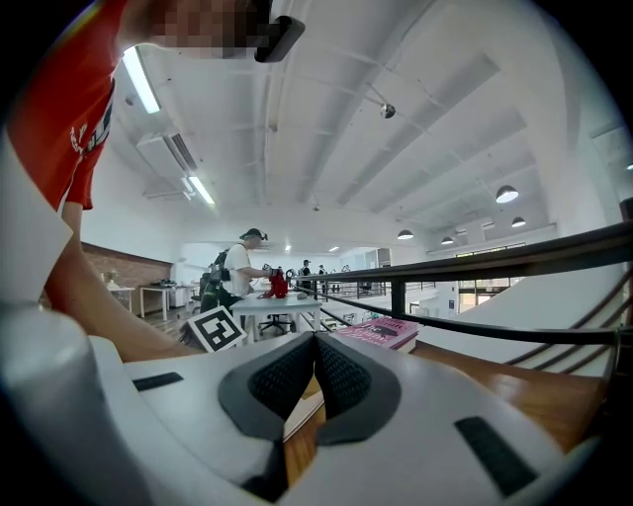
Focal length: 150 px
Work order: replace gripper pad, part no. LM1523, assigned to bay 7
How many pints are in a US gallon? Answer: There are 8 pints in a US gallon.
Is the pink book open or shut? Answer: The pink book is shut.
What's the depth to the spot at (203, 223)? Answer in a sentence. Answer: From where the picture was taken, the spot at (203, 223) is about 3.86 m away.
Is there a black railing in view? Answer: Yes, a black railing runs along the right side.
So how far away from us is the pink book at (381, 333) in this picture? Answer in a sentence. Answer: The distance from the camera to the pink book at (381, 333) comes out to 0.38 m.
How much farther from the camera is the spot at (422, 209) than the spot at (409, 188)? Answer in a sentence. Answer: The distance from the camera to the spot at (422, 209) exceeds that to the spot at (409, 188) by 0.98 m.
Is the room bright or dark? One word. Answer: Bright
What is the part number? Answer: Part no. LM1523
